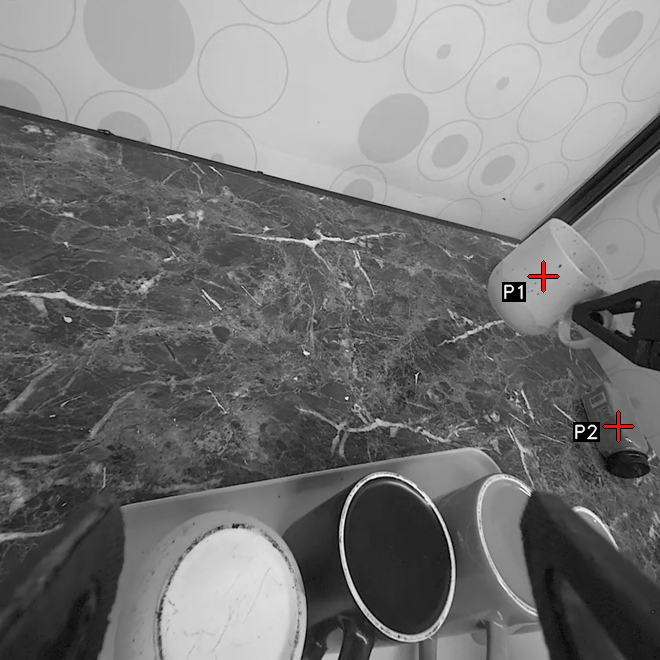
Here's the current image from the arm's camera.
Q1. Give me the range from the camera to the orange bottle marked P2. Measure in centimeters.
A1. 53.5

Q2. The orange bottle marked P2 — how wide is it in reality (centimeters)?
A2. 5.8

